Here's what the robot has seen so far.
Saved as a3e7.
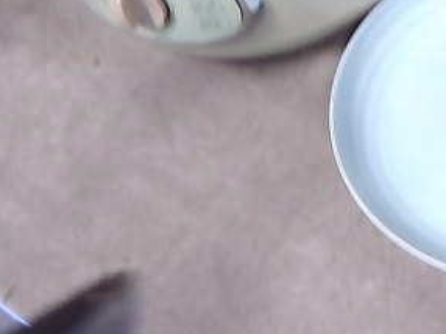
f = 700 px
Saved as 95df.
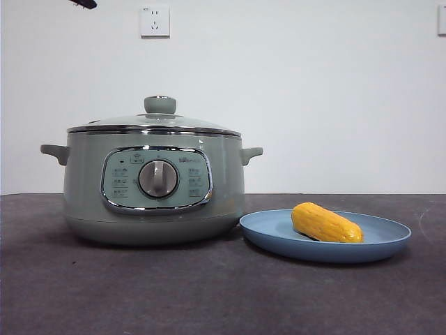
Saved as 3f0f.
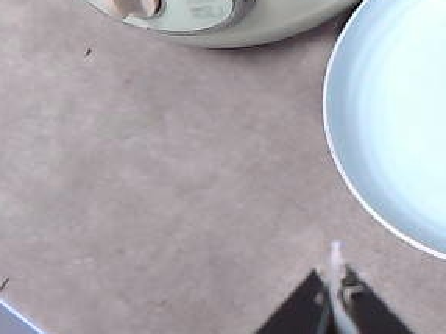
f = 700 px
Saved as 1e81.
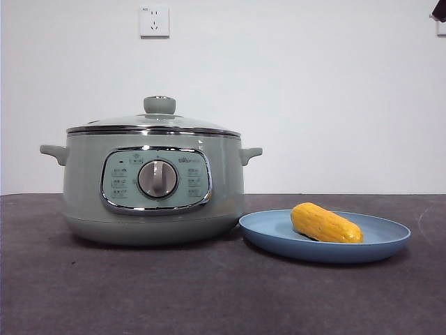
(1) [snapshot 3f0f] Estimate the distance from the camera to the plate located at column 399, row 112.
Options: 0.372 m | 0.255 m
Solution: 0.372 m
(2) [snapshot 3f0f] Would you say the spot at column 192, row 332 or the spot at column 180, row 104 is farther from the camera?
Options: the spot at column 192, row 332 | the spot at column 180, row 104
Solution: the spot at column 180, row 104
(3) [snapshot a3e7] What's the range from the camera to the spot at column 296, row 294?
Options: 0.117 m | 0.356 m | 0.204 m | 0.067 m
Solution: 0.117 m
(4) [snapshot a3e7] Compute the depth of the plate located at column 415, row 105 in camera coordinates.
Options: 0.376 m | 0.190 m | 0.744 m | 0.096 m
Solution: 0.376 m
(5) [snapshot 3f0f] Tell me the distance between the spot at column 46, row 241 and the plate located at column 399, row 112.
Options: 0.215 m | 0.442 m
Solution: 0.215 m
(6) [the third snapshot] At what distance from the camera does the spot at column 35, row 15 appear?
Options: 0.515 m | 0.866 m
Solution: 0.515 m
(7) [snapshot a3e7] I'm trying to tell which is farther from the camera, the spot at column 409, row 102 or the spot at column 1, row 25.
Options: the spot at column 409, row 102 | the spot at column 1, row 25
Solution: the spot at column 1, row 25
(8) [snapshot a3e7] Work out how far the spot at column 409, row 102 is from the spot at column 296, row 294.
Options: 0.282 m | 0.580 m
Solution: 0.282 m
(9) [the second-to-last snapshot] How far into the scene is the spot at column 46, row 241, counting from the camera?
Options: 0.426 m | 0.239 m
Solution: 0.426 m
